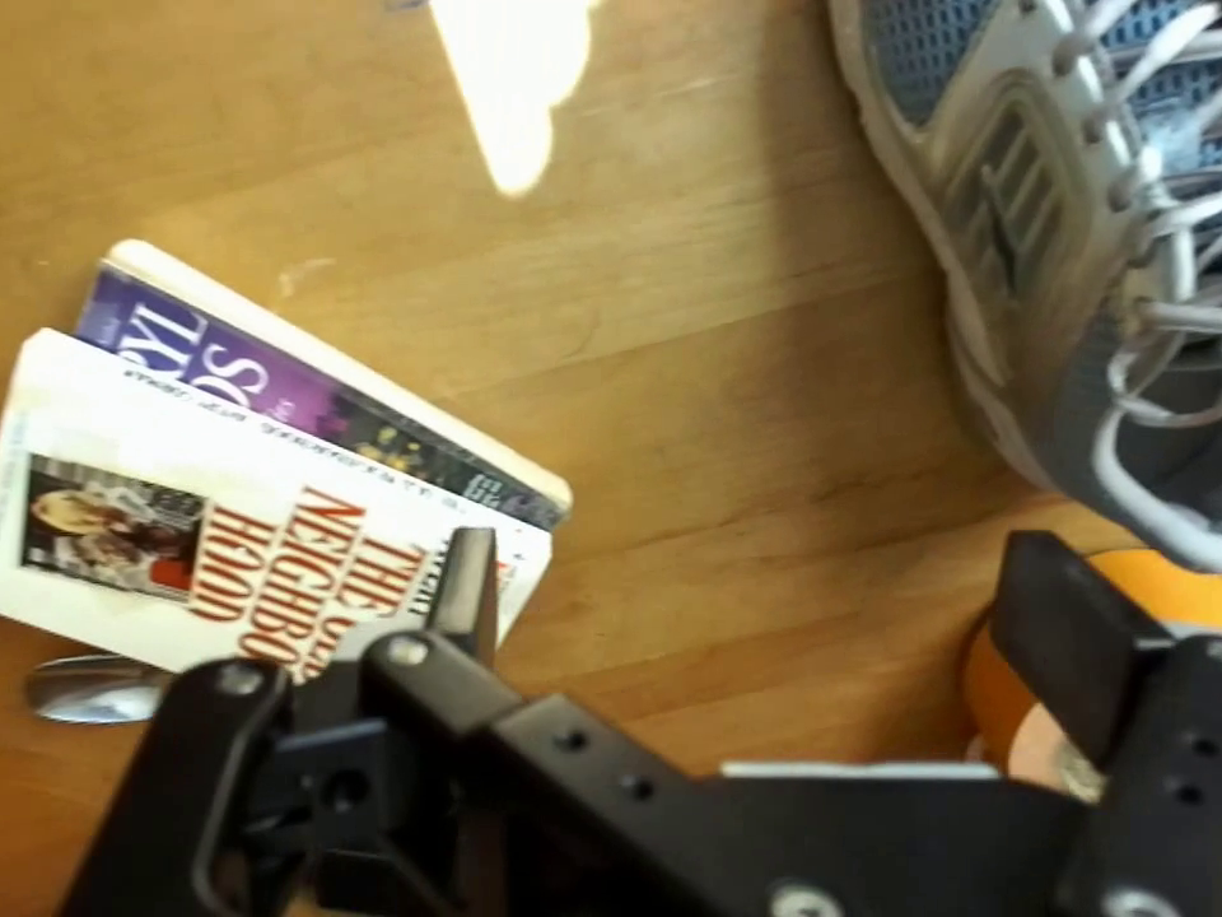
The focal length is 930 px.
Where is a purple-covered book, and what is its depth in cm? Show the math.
Location: (161, 333)
Edges: (90, 298), (551, 529)
Size in pixels = √((551 − 90)² + (529 − 298)²) = 516 px
Real size ≈ 16.8 cm
Distance = focal length × real size / size in pixels = 930 × 16.8 / 516 = 30.3 cm
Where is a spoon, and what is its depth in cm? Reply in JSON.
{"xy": [98, 689], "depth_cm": 39.0}
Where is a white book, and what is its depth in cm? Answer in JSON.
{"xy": [189, 536], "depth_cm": 31.9}
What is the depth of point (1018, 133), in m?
0.234
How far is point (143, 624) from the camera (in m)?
0.337
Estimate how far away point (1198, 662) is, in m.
0.114
